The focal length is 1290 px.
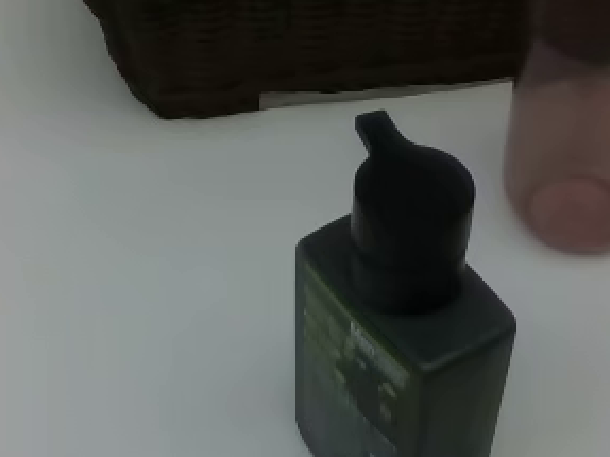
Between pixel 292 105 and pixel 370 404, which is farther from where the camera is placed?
pixel 292 105

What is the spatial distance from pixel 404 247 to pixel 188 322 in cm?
16.3

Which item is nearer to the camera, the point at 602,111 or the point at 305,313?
the point at 305,313

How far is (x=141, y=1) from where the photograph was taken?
47.8cm

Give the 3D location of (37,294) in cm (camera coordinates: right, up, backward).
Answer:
(-10.0, -2.5, -47.9)

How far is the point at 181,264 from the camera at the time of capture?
490mm

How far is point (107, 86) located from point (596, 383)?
0.799 ft

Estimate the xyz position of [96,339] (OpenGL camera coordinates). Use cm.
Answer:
(-7.5, -4.0, -46.6)

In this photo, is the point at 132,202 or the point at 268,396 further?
the point at 132,202

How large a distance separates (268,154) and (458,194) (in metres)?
0.210

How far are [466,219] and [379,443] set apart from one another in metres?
0.079

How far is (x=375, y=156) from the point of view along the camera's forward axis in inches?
13.41

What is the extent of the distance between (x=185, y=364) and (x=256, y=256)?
57mm

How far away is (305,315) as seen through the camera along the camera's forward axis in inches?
15.13

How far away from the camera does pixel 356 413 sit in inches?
14.86

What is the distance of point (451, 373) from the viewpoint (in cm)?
33.6

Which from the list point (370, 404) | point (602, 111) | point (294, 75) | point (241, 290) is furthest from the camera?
point (294, 75)

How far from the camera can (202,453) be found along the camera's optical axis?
0.433m

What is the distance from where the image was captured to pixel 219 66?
52.0cm

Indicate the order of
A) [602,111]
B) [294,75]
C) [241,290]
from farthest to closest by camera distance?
[294,75]
[241,290]
[602,111]

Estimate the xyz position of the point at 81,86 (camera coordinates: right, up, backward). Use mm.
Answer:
(-96, 61, -558)

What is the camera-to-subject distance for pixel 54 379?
45.3 centimetres

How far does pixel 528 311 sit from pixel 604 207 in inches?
1.86
